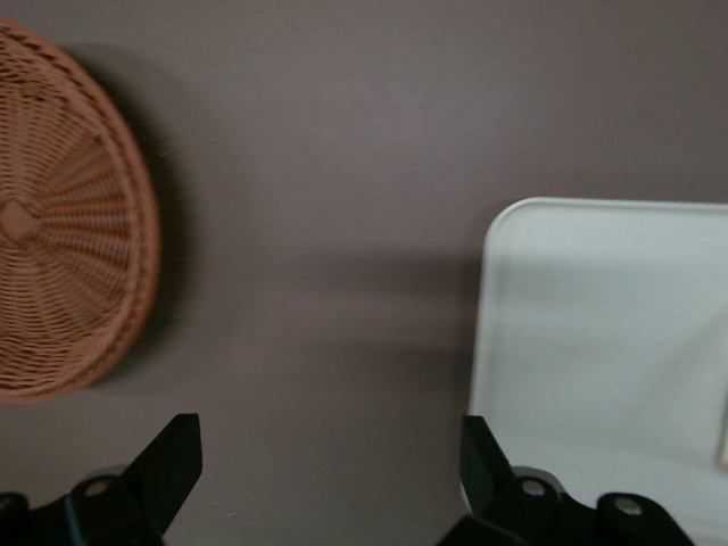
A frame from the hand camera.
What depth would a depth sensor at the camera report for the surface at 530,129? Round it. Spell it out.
thirty-one centimetres
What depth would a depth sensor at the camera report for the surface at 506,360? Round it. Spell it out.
thirty-four centimetres
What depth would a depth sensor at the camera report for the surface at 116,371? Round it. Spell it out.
forty centimetres
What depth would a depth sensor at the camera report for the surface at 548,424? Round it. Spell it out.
thirty-five centimetres
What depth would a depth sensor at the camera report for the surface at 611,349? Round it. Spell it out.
thirty-three centimetres
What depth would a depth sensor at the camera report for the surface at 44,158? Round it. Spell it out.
thirty-five centimetres
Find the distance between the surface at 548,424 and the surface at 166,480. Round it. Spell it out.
thirty-one centimetres
